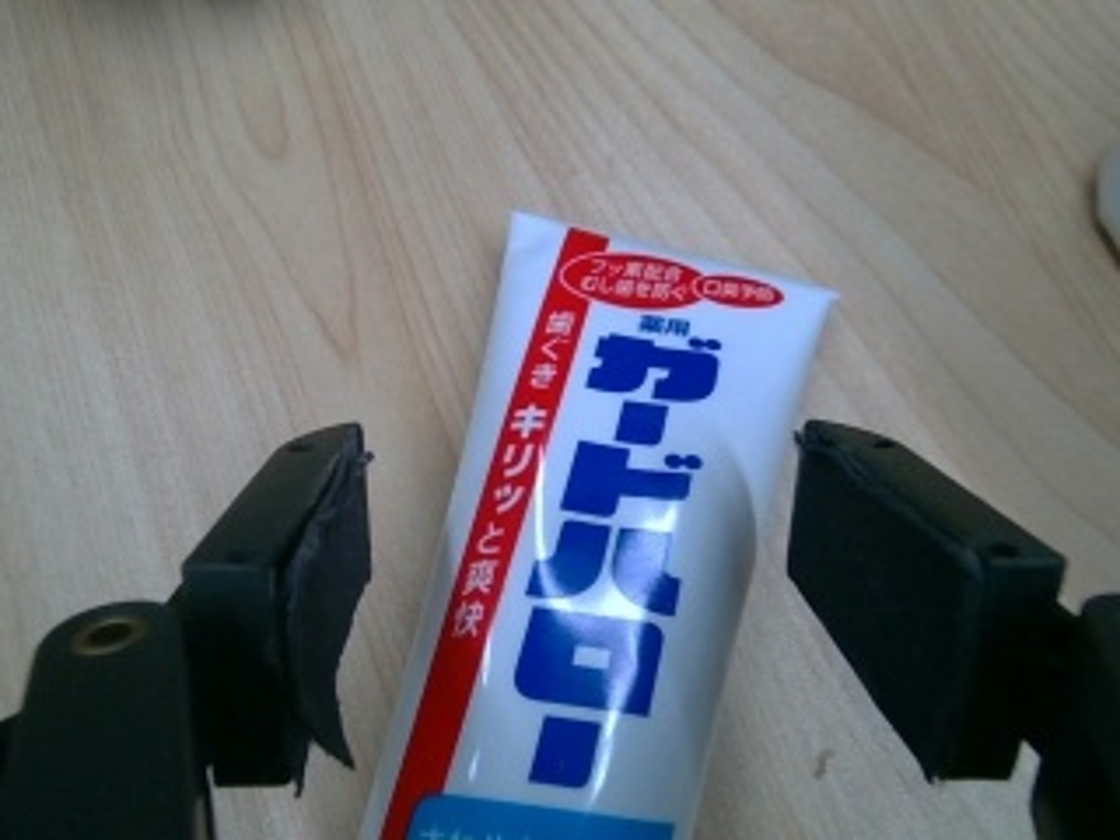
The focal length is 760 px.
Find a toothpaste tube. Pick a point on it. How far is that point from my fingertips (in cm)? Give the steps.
Where the fingertips would meet: pixel (576, 478), depth ≈ 11.2 cm
Toothpaste tube: pixel (649, 348), depth ≈ 12.3 cm
Forward = object depth - fingertip depth = 12.3 - 11.2 = 1.1 cm
Right of the fingertips ≈ 1.3 cm
Down from the fingertips ≈ -2.0 cm
Total distance = √(forward² + right² + down²) = √(1.1² + 1.3² + (-2.0)²) = 2.6 cm
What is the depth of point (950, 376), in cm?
14.5
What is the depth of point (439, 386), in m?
0.14
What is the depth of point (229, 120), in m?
0.16
